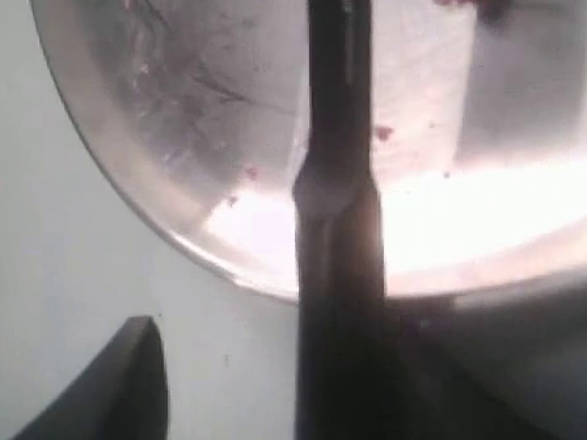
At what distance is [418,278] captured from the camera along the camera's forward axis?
111 mm

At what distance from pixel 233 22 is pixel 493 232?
84 millimetres

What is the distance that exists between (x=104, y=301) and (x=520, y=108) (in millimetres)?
145

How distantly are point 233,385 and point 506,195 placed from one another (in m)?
0.087

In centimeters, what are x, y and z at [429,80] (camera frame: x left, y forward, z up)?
(-2.5, 12.3, 2.6)

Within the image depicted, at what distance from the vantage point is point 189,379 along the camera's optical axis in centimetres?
17.5

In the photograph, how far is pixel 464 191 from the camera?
0.113 meters

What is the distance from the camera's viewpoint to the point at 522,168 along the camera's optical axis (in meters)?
0.108

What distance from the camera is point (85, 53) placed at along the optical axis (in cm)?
18.0

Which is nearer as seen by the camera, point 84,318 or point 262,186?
point 262,186

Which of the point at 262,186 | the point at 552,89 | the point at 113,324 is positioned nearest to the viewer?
the point at 552,89

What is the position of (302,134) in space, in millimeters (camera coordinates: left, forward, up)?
(-2, 142, 19)

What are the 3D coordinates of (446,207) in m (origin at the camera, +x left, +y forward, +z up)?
(-0.026, 0.114, 0.002)

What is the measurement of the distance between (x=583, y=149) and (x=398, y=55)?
1.60 inches

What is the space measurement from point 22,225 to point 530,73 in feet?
0.671

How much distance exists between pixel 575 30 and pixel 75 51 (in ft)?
0.434

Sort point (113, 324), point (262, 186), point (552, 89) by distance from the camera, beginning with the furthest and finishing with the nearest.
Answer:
point (113, 324) > point (262, 186) > point (552, 89)

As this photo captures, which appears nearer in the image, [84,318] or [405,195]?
[405,195]

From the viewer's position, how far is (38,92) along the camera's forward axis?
24.6 centimetres

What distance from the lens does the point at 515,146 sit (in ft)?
0.360

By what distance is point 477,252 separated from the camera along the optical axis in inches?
4.23

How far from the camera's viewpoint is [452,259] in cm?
10.9
